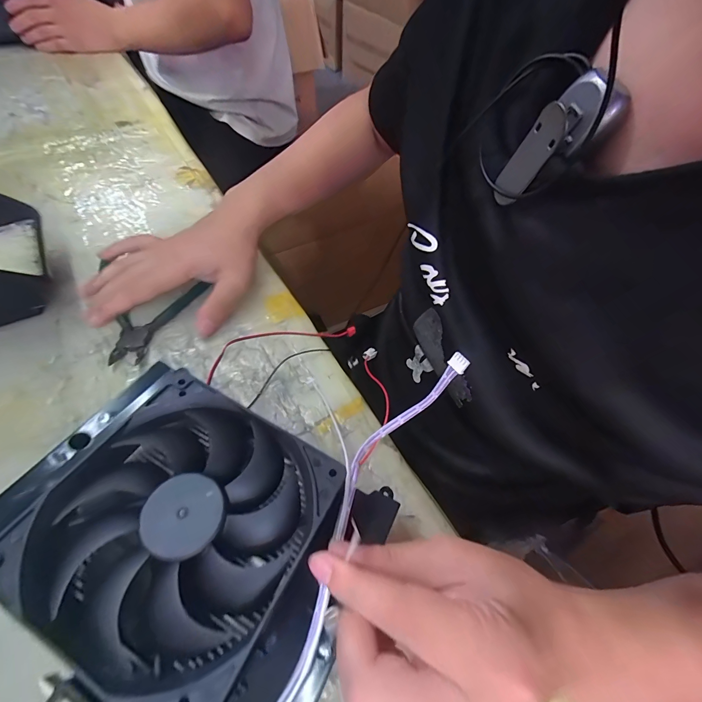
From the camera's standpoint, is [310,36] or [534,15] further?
[310,36]

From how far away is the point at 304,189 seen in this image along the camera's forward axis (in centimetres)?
37.3

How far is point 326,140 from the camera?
1.276ft

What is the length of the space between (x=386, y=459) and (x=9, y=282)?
0.341 m

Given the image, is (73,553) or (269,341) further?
(269,341)

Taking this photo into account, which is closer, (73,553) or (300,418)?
(73,553)

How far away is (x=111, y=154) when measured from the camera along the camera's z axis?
0.471 meters

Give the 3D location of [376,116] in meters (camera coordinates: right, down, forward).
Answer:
(0.029, -0.260, 0.372)

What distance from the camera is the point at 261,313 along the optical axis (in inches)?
13.33

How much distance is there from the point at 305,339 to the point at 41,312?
0.245 meters

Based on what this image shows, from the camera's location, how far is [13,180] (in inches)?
17.14

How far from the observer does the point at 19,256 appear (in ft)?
1.033

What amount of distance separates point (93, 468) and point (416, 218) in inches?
9.42

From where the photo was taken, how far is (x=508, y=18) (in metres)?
0.163

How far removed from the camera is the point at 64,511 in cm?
15.8

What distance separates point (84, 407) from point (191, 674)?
0.224m

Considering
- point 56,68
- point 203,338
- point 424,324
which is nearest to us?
point 424,324

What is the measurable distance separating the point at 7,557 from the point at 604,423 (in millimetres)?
292

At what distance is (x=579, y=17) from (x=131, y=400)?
0.989 ft

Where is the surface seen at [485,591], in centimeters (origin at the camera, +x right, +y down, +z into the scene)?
(6.0, 10.7, 15.0)

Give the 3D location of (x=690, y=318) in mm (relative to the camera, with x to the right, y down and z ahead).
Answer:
(142, -14, 141)

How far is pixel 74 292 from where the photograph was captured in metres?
0.322

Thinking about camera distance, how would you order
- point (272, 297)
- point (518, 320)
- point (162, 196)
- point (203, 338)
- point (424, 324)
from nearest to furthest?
point (518, 320) < point (424, 324) < point (203, 338) < point (272, 297) < point (162, 196)
